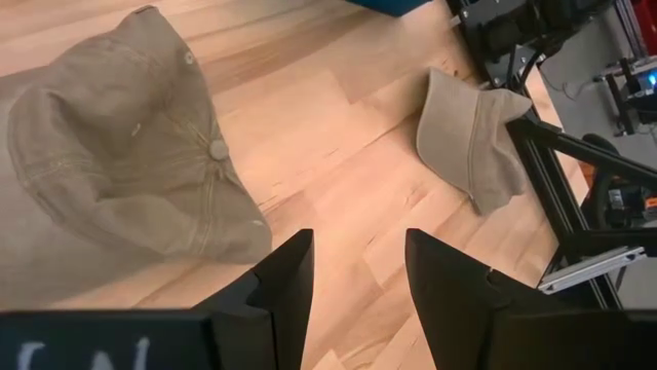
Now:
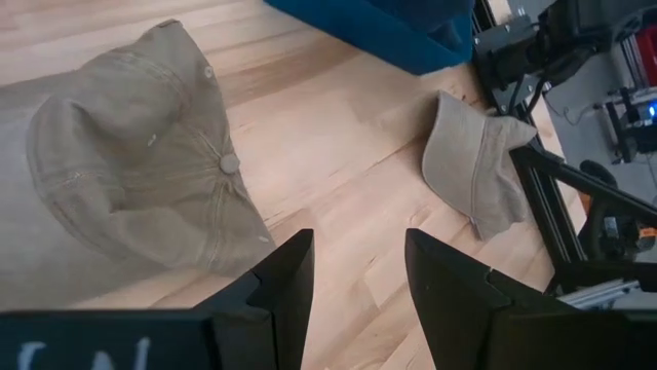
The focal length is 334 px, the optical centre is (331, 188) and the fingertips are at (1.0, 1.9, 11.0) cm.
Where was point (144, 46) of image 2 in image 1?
[121, 33]
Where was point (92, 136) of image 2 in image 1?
[73, 125]
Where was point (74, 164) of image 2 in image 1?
[56, 154]
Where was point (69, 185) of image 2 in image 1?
[53, 175]
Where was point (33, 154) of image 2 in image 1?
[14, 145]
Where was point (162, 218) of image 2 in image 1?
[152, 206]
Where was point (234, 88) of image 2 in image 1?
[219, 75]
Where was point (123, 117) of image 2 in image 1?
[104, 106]
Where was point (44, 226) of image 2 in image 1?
[30, 216]
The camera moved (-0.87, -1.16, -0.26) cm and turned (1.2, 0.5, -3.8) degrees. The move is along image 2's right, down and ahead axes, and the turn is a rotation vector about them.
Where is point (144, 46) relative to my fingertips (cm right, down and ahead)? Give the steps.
Same point in image 1: (121, 33)
Lens distortion: small
With the camera's turn undone = (121, 33) rotated by (-1.2, -0.5, 3.8) degrees = (129, 27)
Parallax in y = 27 - 46 = -19 px
Pixels from centre = 27 - 188 = -161 px
Depth = (focal length · move down - pixels from centre · move ahead) / parallax = (334 · (-1.16) - (-161) · (-0.26)) / (-19) = (-387.44 - 41.86) / (-19) = -429.3 / (-19) = 22.6 cm
Right of the camera ≈ -12.8 cm
Down from the camera ≈ -9.7 cm
From the fingertips = (right, down, depth) - fingertips = (-12.8, -9.7, 22.6) - (1.0, 1.9, 11.0) = (-13.8, -11.6, 11.6) cm
Would closing now pinch that exact spot? no
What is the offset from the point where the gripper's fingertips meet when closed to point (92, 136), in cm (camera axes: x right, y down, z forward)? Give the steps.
Same point in image 1: (73, 125)
Lens distortion: small
With the camera's turn undone = (73, 125) rotated by (-1.2, -0.5, 3.8) degrees = (74, 115)
Parallax in y = 115 - 136 = -21 px
Pixels from centre = 115 - 188 = -73 px
Depth = (focal length · move down - pixels from centre · move ahead) / parallax = (334 · (-1.16) - (-73) · (-0.26)) / (-21) = (-387.44 - 18.98) / (-21) = -406.42 / (-21) = 19.4 cm
Right of the camera ≈ -14.1 cm
Down from the camera ≈ -3.0 cm
From the fingertips = (right, down, depth) - fingertips = (-14.1, -3.0, 19.4) - (1.0, 1.9, 11.0) = (-15.1, -4.9, 8.4) cm
Would closing now pinch that exact spot? no
